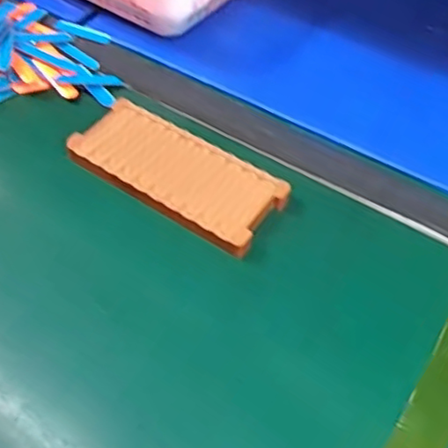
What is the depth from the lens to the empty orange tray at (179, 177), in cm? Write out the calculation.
Opposite edges: (70, 135), (252, 239)
Actual size across the line of sight ≈ 16.9 cm
Apparent size = √((252 - 70)² + (239 - 135)²) = 210 px
Focal length ≈ 630 px
Depth = focal length × actual size / apparent size = 630 × 16.9 / 210 = 50.7 cm
